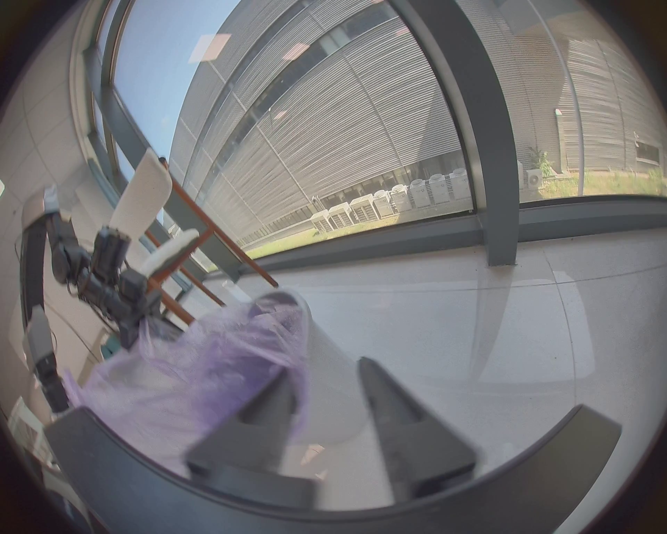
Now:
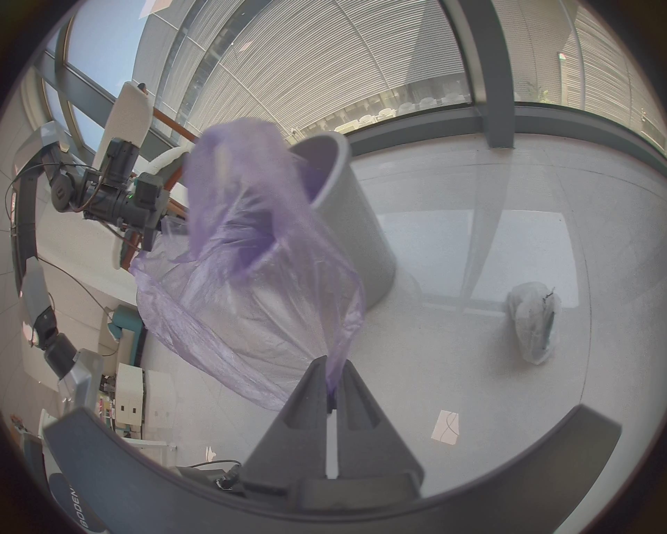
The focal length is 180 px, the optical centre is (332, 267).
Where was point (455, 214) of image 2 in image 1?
[445, 354]
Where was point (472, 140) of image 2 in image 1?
[472, 255]
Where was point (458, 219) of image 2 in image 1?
[447, 360]
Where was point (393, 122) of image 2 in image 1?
[394, 229]
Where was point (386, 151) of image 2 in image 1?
[386, 261]
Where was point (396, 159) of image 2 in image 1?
[395, 273]
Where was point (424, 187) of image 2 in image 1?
[418, 316]
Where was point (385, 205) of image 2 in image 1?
[377, 331]
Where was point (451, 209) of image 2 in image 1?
[442, 348]
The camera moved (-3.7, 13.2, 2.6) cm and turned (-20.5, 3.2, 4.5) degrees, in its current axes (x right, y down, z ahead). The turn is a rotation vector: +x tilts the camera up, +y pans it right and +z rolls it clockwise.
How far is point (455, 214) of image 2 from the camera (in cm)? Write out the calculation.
Match in image 1: (445, 354)
Lens distortion: too large to triangulate
Depth by eye ≈ 28.9 cm
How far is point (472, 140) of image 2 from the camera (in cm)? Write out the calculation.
Match in image 1: (472, 255)
Lens distortion: too large to triangulate
Depth by eye ≈ 31.9 cm
